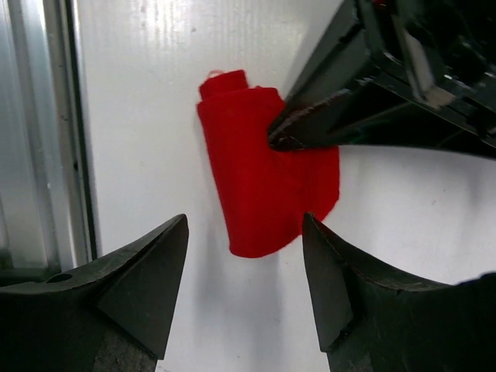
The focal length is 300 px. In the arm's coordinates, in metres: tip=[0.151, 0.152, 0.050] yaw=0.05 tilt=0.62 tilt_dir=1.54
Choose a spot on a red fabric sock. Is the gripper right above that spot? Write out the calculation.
Red fabric sock: at (267, 187)
Spot straight below the gripper: (243, 209)
Error right in the image ≈ 0.014 m
Error up in the image ≈ 0.011 m
Image right, in the arm's axes = (cos(yaw), sin(yaw)) = (cos(0.05), sin(0.05)) = (0.999, 0.050)
Image up, in the arm's axes = (-sin(yaw), cos(yaw)) = (-0.050, 0.999)
Move = error right × image right + error up × image up = 0.014 × (0.999, 0.050) + 0.011 × (-0.050, 0.999) = (0.013, 0.012) m
Target = tip + move = (0.151, 0.152) + (0.013, 0.012) = (0.164, 0.164) m
Distance to move = √(0.013² + 0.012²) = 0.018 m
Lined up (within 0.02 m)? 0.018 < 0.02, so yes
